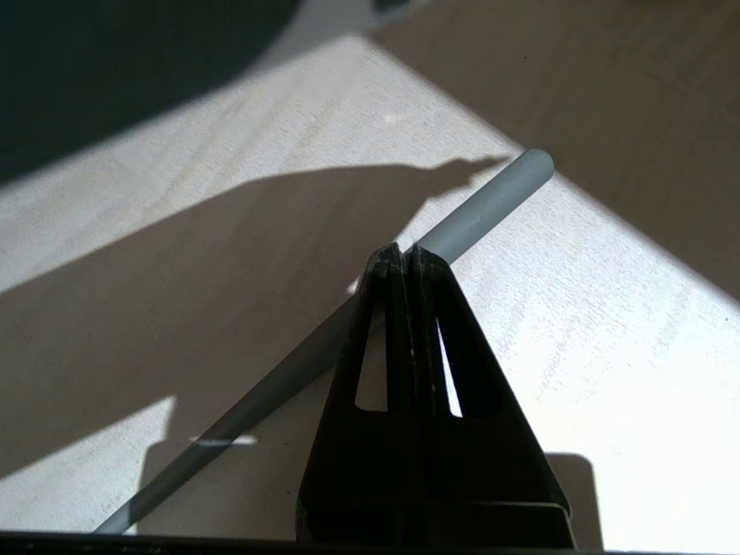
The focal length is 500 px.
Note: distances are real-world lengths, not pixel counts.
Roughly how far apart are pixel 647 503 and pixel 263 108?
0.154 meters

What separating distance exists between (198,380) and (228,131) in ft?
0.239

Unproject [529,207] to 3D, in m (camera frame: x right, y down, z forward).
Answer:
(0.048, -0.021, 0.149)

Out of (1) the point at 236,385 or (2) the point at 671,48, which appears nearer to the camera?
(1) the point at 236,385

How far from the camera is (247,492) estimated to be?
5.19 inches

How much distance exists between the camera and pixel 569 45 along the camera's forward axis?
157 mm

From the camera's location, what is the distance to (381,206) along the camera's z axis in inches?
5.74

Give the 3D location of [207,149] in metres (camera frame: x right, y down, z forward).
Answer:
(-0.048, -0.038, 0.147)

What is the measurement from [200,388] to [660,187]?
146 mm

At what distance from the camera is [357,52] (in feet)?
0.510

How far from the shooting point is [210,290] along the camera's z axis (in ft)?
0.455

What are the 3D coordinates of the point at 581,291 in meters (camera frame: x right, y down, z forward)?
(0.061, 0.004, 0.144)

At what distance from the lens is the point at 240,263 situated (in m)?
0.141

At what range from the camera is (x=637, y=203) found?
0.150 meters

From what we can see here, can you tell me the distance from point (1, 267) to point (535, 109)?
0.531 feet

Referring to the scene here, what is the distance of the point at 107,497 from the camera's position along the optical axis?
128 millimetres

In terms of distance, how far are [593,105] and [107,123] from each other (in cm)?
14.8

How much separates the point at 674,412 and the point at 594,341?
0.028m

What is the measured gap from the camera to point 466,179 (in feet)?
0.485

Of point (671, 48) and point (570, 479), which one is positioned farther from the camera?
point (671, 48)
